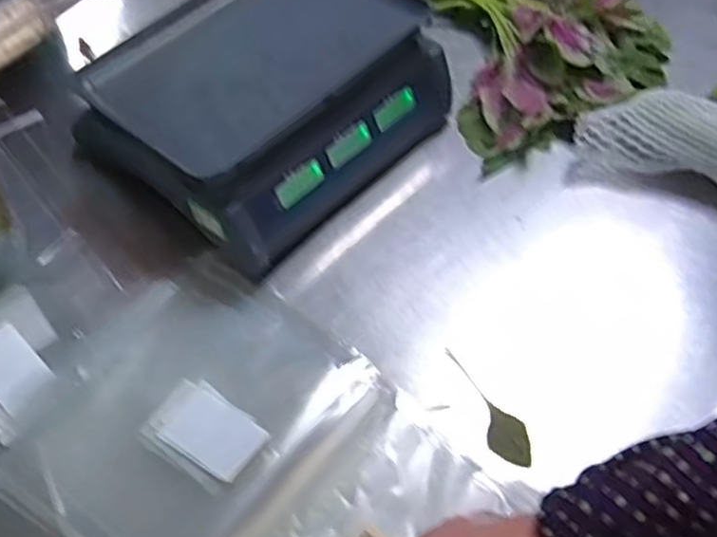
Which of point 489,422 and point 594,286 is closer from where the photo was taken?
point 489,422

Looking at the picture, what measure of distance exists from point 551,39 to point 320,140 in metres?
0.30

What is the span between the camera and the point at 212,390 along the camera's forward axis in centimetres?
64.8

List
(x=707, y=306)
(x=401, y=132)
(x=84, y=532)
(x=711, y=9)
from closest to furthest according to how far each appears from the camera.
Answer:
1. (x=84, y=532)
2. (x=707, y=306)
3. (x=401, y=132)
4. (x=711, y=9)

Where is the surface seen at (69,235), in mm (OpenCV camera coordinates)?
(-325, -35, 792)

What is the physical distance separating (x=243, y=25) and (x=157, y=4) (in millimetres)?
336

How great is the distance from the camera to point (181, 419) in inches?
24.90

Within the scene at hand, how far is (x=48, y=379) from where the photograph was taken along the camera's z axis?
0.68 metres

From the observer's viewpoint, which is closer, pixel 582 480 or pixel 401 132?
pixel 582 480

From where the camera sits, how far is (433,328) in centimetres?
67.7

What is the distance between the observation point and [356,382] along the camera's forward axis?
63.2 centimetres

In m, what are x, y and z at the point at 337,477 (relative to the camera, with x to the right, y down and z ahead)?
(-0.018, 0.181, 0.584)

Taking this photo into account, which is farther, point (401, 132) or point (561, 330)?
point (401, 132)

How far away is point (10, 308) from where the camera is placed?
0.74m

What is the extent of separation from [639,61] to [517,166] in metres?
0.20

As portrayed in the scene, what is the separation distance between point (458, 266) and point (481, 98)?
9.23 inches

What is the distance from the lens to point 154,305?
0.72m

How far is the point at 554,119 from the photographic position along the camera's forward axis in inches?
31.68

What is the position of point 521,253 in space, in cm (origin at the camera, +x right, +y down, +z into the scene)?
(16.7, -1.3, 71.7)

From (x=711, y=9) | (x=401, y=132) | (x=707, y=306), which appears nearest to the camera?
(x=707, y=306)

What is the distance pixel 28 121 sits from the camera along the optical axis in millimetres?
914

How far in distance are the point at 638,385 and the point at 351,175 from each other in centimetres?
36.8

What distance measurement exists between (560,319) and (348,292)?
212 millimetres
